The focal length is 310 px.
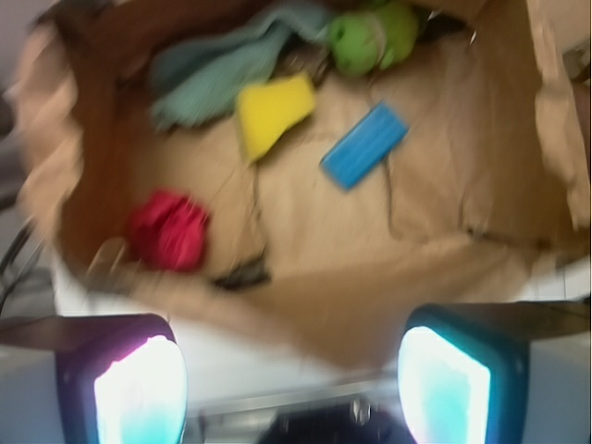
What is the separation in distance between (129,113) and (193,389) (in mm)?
218

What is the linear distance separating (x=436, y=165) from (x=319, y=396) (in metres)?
0.202

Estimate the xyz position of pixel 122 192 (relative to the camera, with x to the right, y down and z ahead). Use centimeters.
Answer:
(-11.9, -2.5, 22.5)

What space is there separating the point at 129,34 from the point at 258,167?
0.124 metres

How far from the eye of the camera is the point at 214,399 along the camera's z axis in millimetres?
224

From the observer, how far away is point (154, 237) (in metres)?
0.221

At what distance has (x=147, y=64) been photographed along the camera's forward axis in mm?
217

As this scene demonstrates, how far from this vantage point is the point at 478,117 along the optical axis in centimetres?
22.4

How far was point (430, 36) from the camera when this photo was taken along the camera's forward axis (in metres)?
0.230

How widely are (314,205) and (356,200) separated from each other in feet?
0.111

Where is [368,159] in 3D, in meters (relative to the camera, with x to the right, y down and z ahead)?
(0.065, -0.050, 0.226)

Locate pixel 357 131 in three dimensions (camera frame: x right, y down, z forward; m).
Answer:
(0.057, -0.070, 0.225)

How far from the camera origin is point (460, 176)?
9.46 inches

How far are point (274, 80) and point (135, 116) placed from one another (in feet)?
0.367

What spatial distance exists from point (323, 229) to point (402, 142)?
9.5cm

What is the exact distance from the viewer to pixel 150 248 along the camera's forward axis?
0.220m

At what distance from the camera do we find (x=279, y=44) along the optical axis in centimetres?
20.6

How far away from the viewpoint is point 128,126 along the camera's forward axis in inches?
9.20
